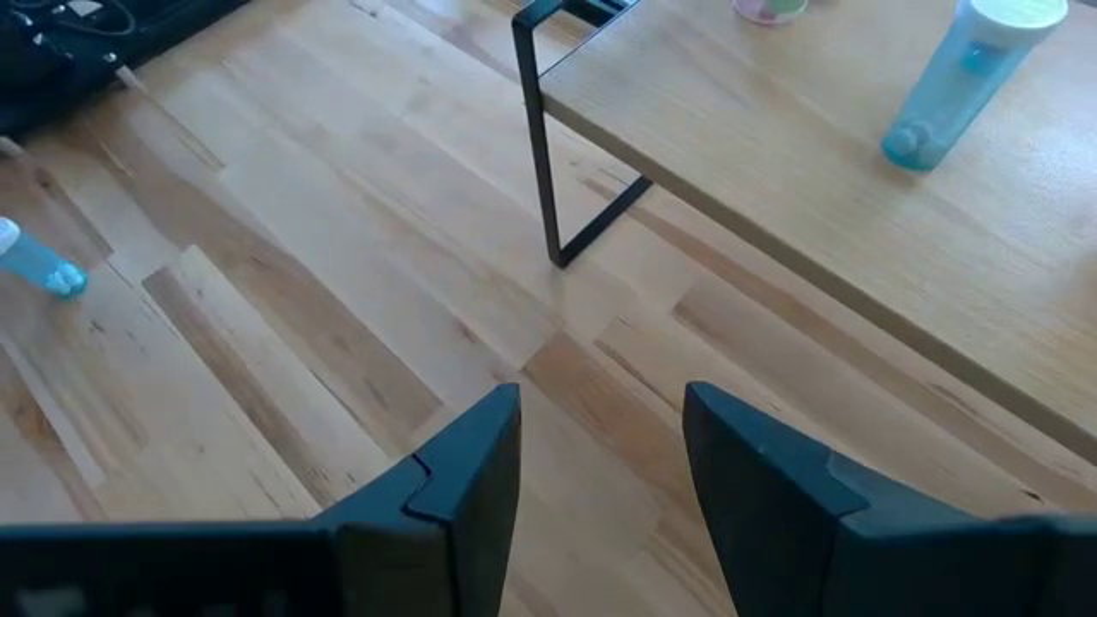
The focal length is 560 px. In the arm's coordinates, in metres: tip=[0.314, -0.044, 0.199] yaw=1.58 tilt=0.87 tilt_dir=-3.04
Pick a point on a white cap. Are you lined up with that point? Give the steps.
White cap: pixel (1003, 33)
Spot straight below the gripper: (621, 536)
Offset right in the image ≈ 0.118 m
Offset up in the image ≈ 0.112 m
Image right, in the arm's axes = (cos(yaw), sin(yaw)) = (cos(1.58), sin(1.58)) = (-0.009, 1.000)
Image up, in the arm's axes = (-sin(yaw), cos(yaw)) = (-1.000, -0.009)
Move = offset right × image right + offset up × image up = 0.118 × (-0.009, 1.000) + 0.112 × (-1.000, -0.009) = (-0.113, 0.117) m
Target = tip + move = (0.314, -0.044) + (-0.113, 0.117) = (0.201, 0.073) m
Distance to move = √((-0.113)² + 0.117²) = 0.163 m
Lined up (within 0.02 m)? 0.163 ≥ 0.02, so no
